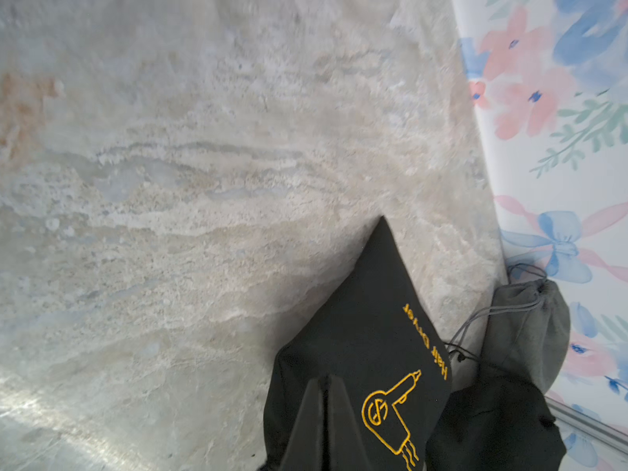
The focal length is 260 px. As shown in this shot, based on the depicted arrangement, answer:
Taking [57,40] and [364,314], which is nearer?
[57,40]

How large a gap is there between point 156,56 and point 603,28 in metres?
0.411

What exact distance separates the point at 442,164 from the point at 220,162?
27.1 centimetres

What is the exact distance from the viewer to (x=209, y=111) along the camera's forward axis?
0.180 m

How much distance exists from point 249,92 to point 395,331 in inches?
8.63

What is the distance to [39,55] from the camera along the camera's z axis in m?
0.137

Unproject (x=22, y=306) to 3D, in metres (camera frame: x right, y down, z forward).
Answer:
(-0.150, 0.034, 0.142)

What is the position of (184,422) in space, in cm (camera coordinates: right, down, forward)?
(-9.2, 12.5, 19.1)

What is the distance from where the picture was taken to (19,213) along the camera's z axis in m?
0.139

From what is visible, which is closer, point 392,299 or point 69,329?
point 69,329

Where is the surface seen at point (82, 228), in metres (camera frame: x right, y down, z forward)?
(-0.128, -0.004, 0.152)

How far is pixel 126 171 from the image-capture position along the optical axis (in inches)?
6.29

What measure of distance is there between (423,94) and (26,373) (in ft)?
1.251

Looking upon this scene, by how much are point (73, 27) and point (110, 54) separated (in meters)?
0.016

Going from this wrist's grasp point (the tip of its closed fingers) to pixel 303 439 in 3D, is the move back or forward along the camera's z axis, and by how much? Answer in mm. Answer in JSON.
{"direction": "back", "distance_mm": 29}

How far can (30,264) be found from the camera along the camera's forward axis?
14.3 centimetres

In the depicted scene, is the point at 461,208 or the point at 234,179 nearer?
the point at 234,179

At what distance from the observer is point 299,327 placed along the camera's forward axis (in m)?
0.235

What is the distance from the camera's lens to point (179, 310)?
18.2 centimetres

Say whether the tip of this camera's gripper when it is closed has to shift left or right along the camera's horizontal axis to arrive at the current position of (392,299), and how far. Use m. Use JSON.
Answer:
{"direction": "right", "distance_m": 0.071}

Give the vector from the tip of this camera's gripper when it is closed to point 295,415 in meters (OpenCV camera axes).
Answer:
(-0.015, 0.054, 0.071)

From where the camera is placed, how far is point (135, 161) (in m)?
0.161

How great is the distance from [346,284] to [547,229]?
1.324 feet

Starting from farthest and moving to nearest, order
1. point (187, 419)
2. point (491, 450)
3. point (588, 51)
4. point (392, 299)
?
point (491, 450) > point (588, 51) > point (392, 299) > point (187, 419)

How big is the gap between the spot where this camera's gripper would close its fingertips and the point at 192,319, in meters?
0.128

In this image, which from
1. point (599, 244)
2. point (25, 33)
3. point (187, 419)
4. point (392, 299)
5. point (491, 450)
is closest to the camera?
point (25, 33)

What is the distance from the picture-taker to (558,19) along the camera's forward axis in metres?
0.276
